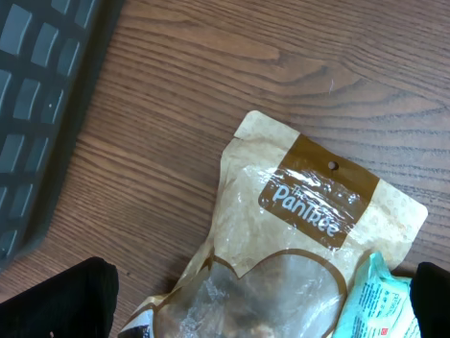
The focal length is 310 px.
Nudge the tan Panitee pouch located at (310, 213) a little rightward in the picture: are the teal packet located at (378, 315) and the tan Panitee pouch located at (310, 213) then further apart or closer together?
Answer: closer together
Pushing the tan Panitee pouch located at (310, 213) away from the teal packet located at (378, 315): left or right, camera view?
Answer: left
